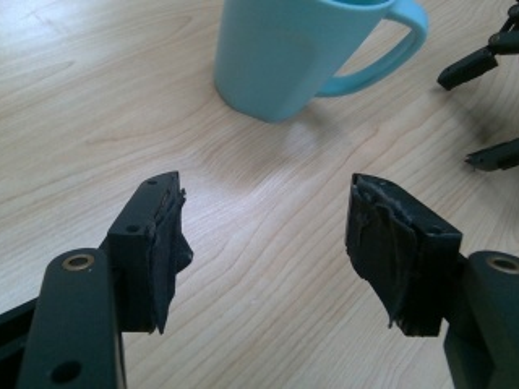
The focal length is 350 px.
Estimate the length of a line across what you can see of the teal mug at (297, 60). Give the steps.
True size ≈ 11.7 cm
Edge pixels: (216, 60), (406, 60)
Size in pixels = 406 - 216 = 190 px
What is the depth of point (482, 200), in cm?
27.0
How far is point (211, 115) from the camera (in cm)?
23.7
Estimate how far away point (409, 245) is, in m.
0.076
